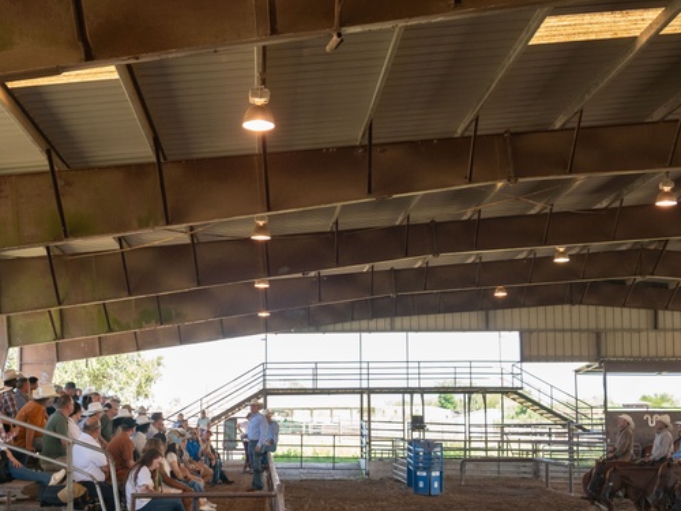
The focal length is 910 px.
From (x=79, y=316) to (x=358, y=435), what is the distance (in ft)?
53.8

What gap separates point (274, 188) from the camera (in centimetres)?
1390

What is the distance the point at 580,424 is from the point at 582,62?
28961mm

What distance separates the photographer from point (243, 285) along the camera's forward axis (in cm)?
2541

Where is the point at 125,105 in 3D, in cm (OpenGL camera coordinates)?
(-272, 189, -1148)

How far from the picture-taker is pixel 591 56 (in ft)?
38.6

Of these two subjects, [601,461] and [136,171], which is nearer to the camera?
[136,171]

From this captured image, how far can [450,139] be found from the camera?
14.3 meters

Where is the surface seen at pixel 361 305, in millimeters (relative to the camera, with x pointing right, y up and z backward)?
(787, -1949, -35019)

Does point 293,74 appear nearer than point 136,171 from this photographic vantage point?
Yes

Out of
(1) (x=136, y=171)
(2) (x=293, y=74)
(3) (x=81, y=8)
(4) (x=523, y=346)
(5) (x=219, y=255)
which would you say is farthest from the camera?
(4) (x=523, y=346)

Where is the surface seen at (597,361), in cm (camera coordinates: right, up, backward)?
(1089, -456, -3946)

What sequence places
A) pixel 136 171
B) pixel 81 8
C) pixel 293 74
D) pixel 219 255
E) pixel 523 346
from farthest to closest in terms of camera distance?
pixel 523 346, pixel 219 255, pixel 136 171, pixel 293 74, pixel 81 8

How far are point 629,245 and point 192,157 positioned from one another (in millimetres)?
17151

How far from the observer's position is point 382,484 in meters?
29.6

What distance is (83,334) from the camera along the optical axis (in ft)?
77.6

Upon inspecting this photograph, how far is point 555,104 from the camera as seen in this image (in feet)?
44.5

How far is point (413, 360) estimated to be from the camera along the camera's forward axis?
1557 inches

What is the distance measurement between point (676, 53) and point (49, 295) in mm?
12186

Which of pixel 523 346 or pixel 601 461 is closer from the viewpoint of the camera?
pixel 601 461

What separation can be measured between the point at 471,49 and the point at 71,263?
10.7m

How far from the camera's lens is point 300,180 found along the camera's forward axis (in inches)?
549

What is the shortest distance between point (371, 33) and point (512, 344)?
31184 mm
